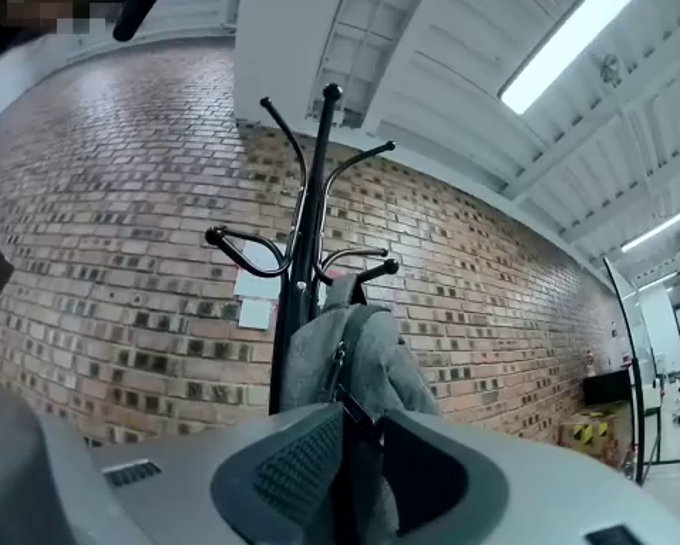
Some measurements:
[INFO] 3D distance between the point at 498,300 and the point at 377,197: 0.832 m
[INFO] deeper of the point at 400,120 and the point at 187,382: the point at 400,120
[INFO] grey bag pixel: 376,352
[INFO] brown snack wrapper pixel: no brown snack wrapper visible
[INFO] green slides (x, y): not in view
